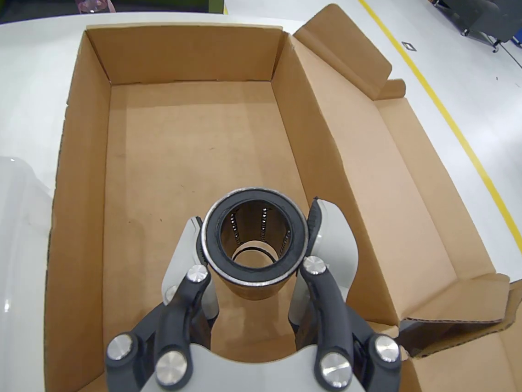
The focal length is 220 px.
Is it the bearing or the cardboard box that's farther from the camera?
=> the cardboard box
is the bearing over 0.1 m wide
=> no
